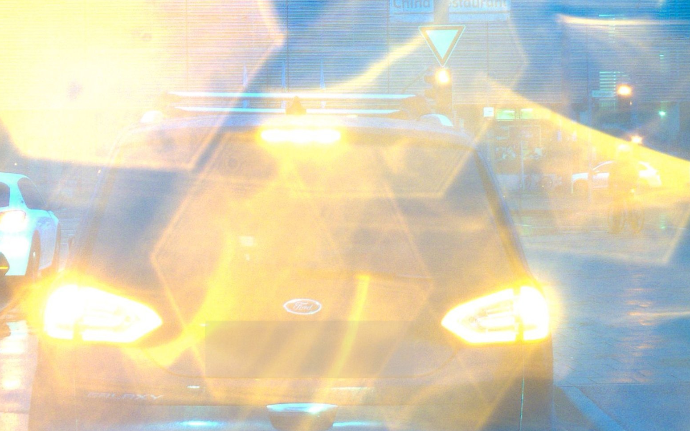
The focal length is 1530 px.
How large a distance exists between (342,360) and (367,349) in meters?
0.09

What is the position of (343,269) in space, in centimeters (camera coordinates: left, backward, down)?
(0, -474, 17)

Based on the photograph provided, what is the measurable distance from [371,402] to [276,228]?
2.00ft

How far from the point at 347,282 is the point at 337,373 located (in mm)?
281

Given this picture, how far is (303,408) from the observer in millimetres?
4698

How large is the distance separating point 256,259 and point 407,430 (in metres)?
0.70

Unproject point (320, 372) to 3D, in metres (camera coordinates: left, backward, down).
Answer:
(0.07, -4.72, 0.48)

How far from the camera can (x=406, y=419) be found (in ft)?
15.3

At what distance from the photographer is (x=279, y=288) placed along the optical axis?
15.4ft

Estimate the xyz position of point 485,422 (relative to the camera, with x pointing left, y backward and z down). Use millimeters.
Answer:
(-441, -4789, 644)

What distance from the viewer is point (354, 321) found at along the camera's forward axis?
4709mm

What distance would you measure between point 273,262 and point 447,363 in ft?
2.05

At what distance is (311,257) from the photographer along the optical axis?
4.75 metres

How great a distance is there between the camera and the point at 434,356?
471cm

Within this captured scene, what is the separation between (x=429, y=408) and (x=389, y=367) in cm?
17

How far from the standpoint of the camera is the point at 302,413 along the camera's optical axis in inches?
184

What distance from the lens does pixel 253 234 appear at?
475 cm

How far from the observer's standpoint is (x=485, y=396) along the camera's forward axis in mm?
4744
